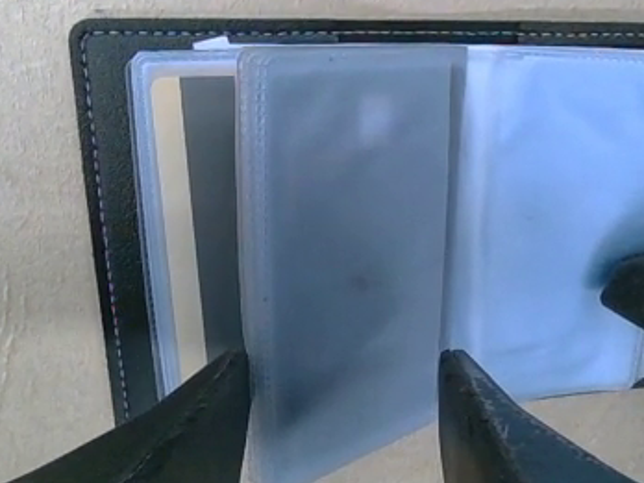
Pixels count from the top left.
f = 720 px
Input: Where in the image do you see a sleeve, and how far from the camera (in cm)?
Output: <346, 221>, 15.1 centimeters
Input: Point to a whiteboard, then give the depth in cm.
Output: I'd need a view that shows the whiteboard, and this one doesn't.
